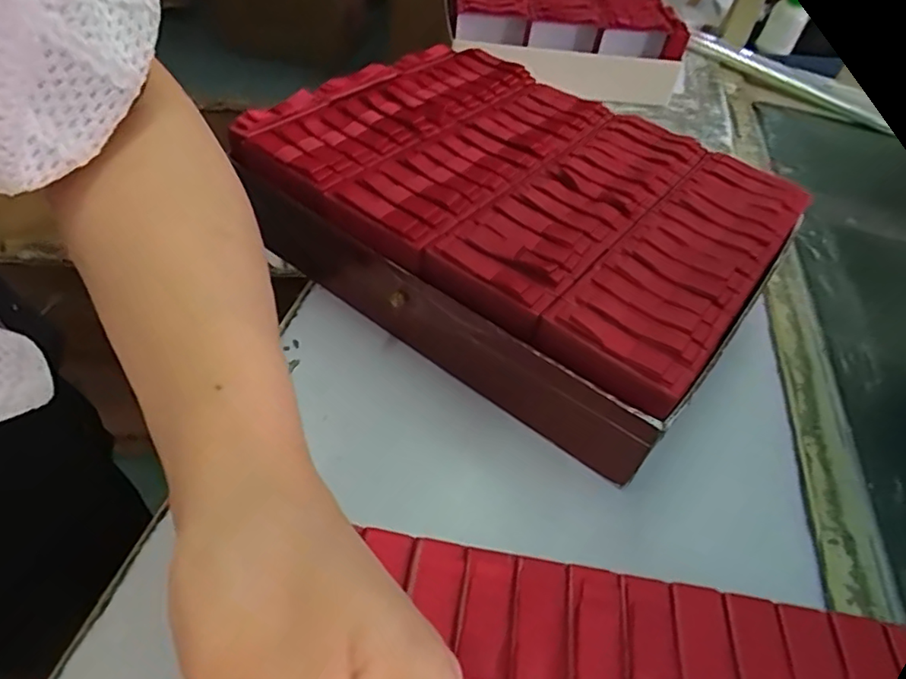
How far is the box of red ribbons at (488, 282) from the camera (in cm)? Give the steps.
Opposite edges: (242, 113), (683, 407)
Real size ≈ 43.9 cm
Apparent size = √((683 - 242)² + (407 - 113)²) = 530 px
Focal length ≈ 570 px
Distance = focal length · real size / apparent size = 570 · 43.9 / 530 = 47.2 cm
